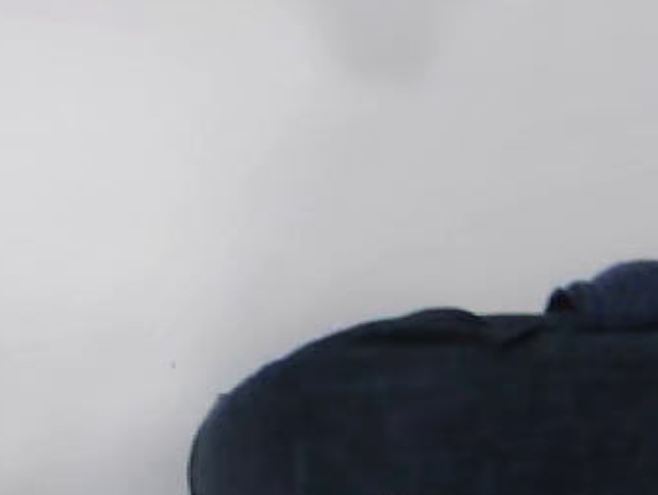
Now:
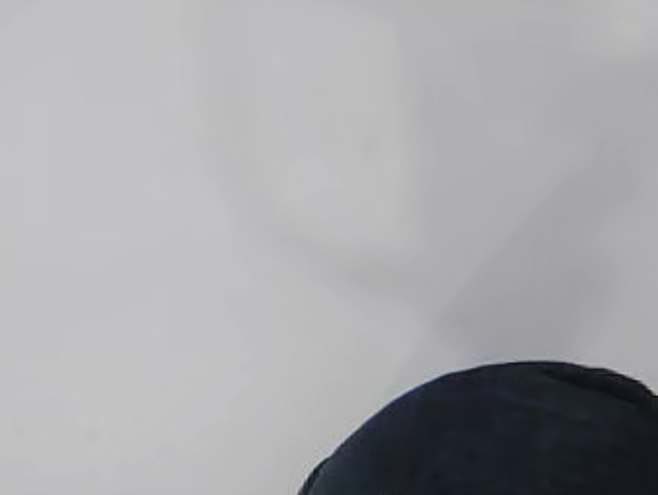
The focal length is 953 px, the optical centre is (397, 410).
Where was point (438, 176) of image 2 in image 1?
out of view
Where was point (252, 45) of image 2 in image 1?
out of view
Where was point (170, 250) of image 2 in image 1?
out of view
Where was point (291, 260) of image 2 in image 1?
out of view
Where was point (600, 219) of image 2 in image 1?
out of view
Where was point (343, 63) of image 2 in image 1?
out of view
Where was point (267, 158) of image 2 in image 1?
out of view
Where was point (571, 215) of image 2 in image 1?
out of view
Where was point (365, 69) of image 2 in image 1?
out of view
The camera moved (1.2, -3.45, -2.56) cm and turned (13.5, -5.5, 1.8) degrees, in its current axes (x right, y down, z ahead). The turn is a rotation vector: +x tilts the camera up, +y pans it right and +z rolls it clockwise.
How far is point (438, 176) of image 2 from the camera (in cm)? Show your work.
Same point in image 1: out of view, so can't triangulate
Depth by eye ~ 43.5 cm
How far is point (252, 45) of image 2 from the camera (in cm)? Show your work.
Same point in image 1: out of view, so can't triangulate
Depth by eye ~ 45.3 cm
